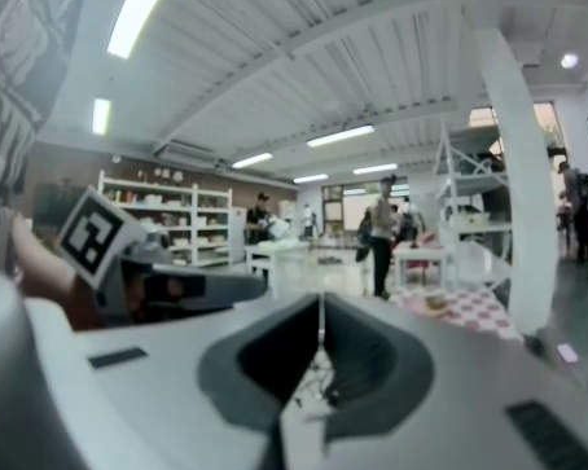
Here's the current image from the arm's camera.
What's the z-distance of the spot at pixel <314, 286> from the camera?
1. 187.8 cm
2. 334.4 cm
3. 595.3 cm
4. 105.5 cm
2.
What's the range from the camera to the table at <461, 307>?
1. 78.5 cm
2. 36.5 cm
1.
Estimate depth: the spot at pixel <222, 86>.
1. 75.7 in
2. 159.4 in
1.
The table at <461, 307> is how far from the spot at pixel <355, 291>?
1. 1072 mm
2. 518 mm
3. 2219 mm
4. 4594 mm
3.
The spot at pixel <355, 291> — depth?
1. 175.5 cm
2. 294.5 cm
2.
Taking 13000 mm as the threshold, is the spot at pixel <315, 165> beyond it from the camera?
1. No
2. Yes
1.
